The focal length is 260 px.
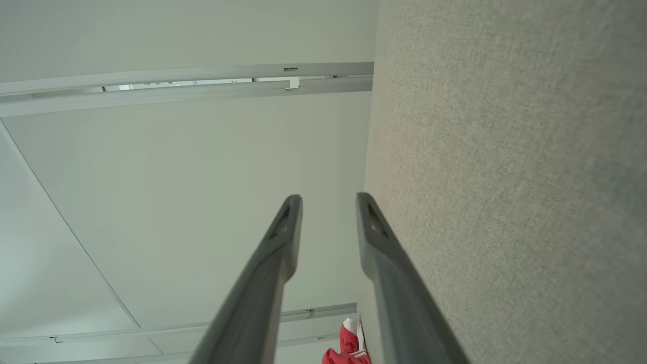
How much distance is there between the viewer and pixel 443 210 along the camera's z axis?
212 millimetres

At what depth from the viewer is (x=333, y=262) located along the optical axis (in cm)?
107.4

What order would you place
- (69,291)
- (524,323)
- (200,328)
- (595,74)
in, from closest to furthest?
1. (595,74)
2. (524,323)
3. (69,291)
4. (200,328)

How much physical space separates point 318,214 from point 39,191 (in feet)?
2.838

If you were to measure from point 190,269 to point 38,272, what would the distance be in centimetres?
54.4

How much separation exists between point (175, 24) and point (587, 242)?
779 millimetres

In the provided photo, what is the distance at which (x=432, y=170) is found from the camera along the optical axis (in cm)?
22.4

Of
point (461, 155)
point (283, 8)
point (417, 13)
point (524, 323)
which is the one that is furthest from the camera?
point (283, 8)

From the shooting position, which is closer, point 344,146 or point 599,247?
point 599,247

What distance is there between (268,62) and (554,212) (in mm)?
680

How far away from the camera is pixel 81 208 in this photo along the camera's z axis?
2.642 feet

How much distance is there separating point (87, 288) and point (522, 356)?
1.348 meters

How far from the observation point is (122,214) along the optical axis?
836 mm

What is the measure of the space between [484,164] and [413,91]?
0.115 m

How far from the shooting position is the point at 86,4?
55.3 cm

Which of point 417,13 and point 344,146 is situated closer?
point 417,13

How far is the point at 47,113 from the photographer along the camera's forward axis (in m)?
0.651

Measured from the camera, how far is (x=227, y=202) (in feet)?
2.831

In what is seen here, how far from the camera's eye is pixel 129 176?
2.530ft

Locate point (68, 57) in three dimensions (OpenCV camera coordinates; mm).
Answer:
(-620, -302, 602)

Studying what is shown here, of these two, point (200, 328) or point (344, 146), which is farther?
point (200, 328)

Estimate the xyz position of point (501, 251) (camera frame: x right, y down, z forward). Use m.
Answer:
(0.106, 0.041, 0.157)

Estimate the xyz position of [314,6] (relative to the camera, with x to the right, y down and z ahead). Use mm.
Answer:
(-22, -414, 615)
